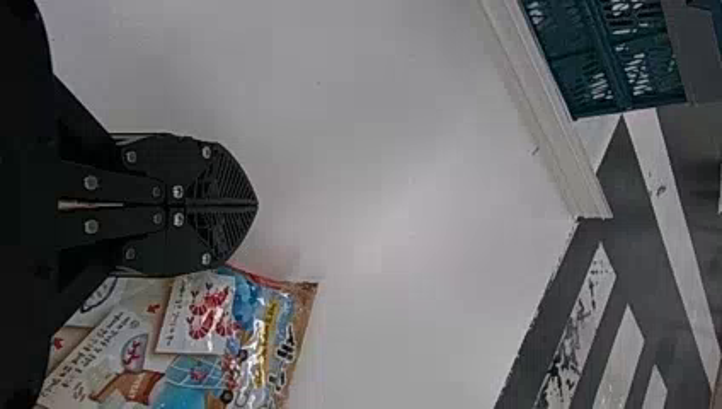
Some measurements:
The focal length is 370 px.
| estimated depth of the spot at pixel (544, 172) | 17.7 inches |
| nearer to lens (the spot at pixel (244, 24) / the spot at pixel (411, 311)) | The spot at pixel (244, 24) |
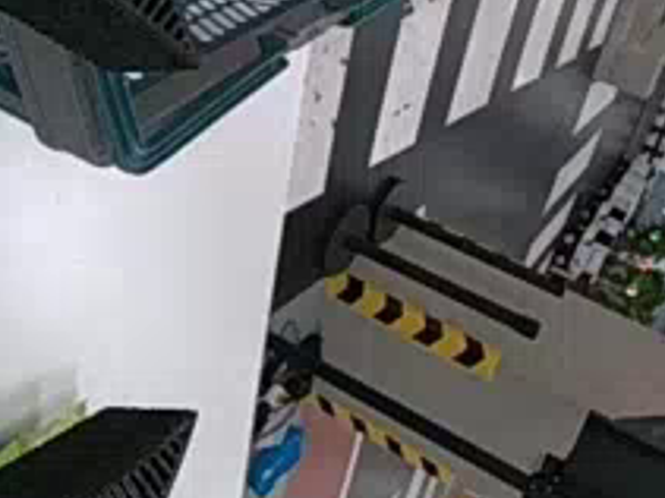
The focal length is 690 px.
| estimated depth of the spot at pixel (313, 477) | 160.2 inches |
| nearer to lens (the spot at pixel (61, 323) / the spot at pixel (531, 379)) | The spot at pixel (61, 323) |
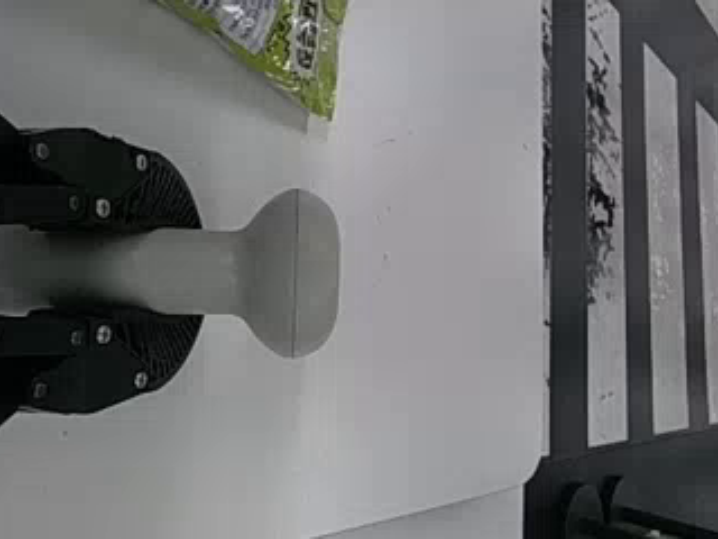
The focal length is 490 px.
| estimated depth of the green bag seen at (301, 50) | 10.9 inches |
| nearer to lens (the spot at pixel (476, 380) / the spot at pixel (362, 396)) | The spot at pixel (362, 396) |
